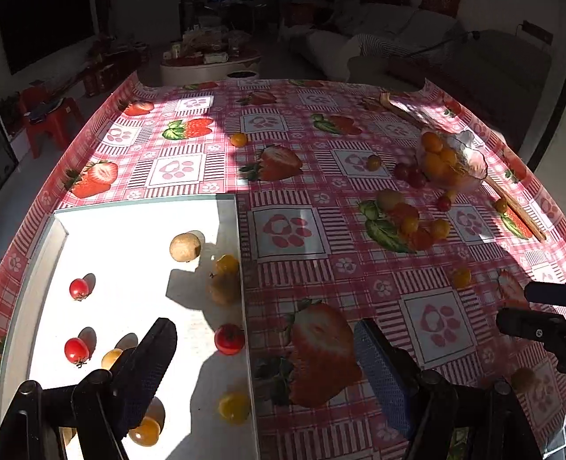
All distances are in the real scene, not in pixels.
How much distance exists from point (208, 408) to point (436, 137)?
44.0 cm

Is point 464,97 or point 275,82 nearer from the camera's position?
point 275,82

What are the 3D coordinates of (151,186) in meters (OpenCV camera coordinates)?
(-0.162, -0.056, 0.308)

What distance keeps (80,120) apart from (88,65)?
1502 millimetres

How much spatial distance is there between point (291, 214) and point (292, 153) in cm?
12.3

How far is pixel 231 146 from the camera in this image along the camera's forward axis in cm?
37.5

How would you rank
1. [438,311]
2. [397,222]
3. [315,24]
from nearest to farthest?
[438,311], [397,222], [315,24]

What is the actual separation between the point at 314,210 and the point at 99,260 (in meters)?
0.230

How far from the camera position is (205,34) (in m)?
1.569

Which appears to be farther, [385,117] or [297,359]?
[385,117]

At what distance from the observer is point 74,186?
0.283m

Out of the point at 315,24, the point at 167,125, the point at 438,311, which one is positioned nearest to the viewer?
the point at 438,311

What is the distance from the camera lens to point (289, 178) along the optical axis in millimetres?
331

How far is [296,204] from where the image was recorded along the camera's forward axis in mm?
299

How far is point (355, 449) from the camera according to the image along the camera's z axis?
5.52 inches

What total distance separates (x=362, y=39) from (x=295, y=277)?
1671 mm

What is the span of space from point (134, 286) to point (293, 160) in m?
0.251

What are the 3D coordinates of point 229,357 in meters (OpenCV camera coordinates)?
(-0.038, 0.092, 0.180)

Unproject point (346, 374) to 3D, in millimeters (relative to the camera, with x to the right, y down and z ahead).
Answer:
(49, 107, 180)

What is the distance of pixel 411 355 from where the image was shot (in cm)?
19.1

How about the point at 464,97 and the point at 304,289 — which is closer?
the point at 304,289

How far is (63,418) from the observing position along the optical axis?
0.044 metres

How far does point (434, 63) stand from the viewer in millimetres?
1404
